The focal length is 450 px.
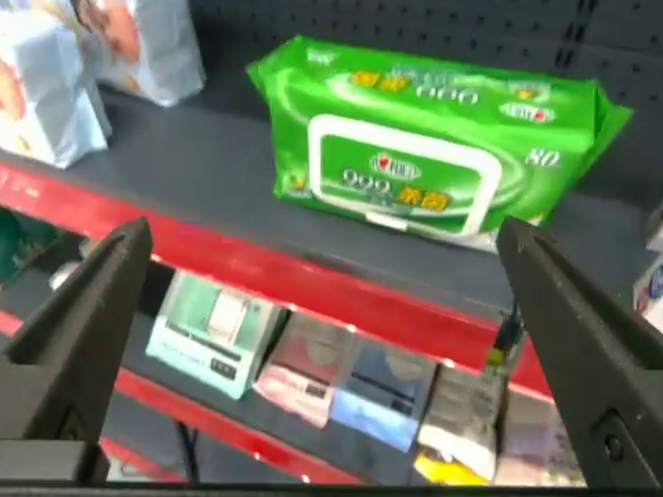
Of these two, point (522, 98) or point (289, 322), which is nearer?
point (522, 98)

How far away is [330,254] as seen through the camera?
31.0cm

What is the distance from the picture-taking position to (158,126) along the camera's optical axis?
1.365 feet

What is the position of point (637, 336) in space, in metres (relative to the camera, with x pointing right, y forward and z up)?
(0.057, 0.092, -0.016)

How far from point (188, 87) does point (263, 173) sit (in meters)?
0.157

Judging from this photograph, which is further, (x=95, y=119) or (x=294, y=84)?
(x=95, y=119)

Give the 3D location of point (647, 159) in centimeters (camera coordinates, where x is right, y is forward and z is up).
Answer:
(25.7, 40.4, 7.4)

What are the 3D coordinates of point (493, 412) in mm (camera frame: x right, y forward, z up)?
(221, 658, -227)

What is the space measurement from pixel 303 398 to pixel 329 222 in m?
0.395

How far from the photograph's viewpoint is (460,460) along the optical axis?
0.611 meters

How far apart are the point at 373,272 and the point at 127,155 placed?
0.240 metres

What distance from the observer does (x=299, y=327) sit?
2.342 ft

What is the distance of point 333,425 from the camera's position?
65.3 centimetres

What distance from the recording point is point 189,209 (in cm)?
33.5

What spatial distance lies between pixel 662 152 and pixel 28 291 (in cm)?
91.9

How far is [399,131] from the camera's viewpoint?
262mm

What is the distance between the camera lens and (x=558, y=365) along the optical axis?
0.104 metres

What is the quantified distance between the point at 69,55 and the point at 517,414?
2.172ft

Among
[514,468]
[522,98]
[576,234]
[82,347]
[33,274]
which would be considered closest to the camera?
[82,347]

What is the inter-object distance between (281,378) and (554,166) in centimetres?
50.9

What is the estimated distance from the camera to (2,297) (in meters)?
0.770

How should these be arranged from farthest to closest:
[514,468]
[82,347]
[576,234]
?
1. [514,468]
2. [576,234]
3. [82,347]

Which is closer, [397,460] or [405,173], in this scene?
[405,173]
